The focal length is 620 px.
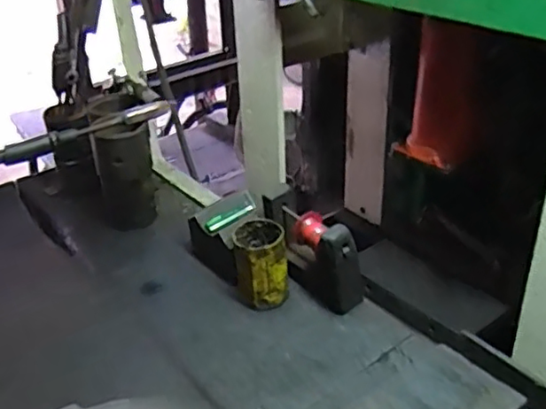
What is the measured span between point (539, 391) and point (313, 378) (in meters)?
0.271

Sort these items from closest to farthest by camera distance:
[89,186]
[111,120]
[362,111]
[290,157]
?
[111,120] → [89,186] → [362,111] → [290,157]

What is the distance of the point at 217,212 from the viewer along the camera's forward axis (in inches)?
39.80

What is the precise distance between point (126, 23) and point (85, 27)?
8.0cm

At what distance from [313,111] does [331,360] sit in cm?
198.4

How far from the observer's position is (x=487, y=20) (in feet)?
2.415

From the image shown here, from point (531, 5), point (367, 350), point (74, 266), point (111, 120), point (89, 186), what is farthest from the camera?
point (89, 186)

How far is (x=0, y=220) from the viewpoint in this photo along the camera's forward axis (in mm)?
1226

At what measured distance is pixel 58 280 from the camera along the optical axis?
106.1 cm

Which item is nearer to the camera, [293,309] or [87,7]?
[293,309]

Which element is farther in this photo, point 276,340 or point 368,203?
point 368,203

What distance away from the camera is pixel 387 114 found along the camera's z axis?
4.708ft

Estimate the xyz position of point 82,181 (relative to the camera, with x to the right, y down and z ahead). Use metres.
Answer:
(-0.392, -0.048, 1.276)

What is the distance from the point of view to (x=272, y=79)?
1.225 metres

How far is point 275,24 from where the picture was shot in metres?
1.112

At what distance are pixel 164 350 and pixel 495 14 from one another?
0.618m

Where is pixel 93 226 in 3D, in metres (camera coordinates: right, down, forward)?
(-0.339, 0.041, 1.168)

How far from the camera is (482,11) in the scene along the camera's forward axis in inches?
28.91

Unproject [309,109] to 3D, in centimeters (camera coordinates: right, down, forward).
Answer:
(16.0, -41.5, 271.8)

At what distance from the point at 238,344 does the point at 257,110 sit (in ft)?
1.794

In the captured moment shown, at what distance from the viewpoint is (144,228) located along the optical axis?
1.143m

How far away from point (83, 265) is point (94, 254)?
2.7 centimetres

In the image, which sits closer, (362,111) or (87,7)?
(87,7)
